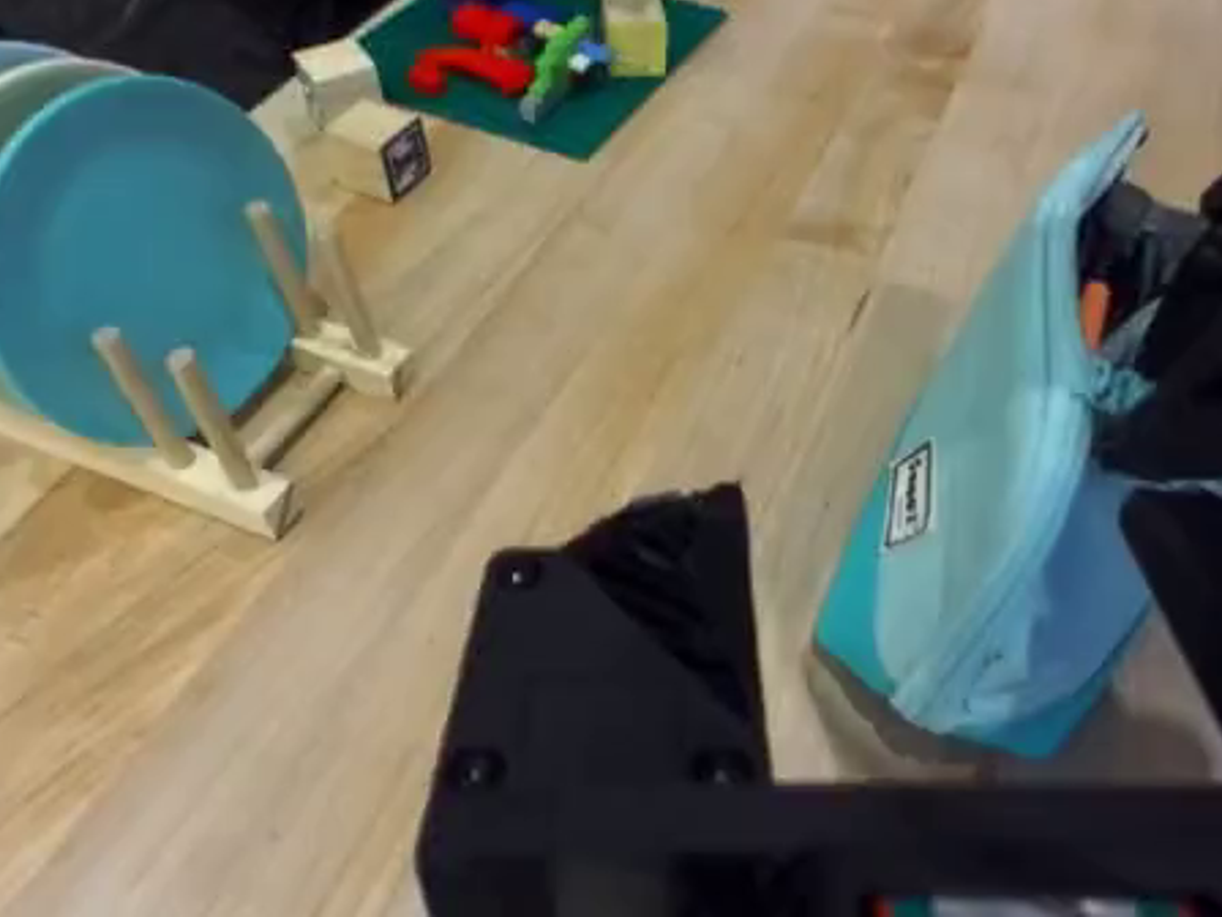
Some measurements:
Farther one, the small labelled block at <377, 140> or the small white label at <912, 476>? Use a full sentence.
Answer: Of the small labelled block at <377, 140> and the small white label at <912, 476>, the one sitting further away is the small labelled block.
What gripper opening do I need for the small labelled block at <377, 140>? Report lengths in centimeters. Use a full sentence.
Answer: To grasp the small labelled block at <377, 140>, the gripper must open about 4.2 cm.
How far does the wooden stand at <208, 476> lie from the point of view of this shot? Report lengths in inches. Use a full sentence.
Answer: From the lens, the wooden stand at <208, 476> is about 12.6 in away.
